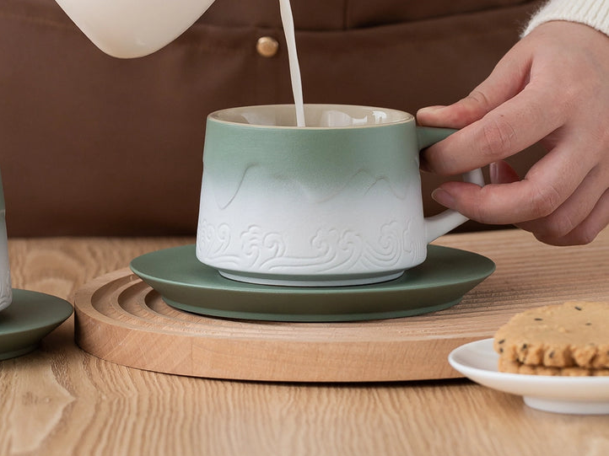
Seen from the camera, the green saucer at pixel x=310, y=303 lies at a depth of 78.0 cm.
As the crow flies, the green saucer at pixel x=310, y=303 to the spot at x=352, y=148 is 6.6 cm.
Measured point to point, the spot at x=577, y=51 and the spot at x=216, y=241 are 20.4 cm apart.
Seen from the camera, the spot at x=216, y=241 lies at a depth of 80.3 cm.
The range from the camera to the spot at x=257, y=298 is 78.3 cm.
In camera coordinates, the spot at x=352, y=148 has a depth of 78.4 cm.
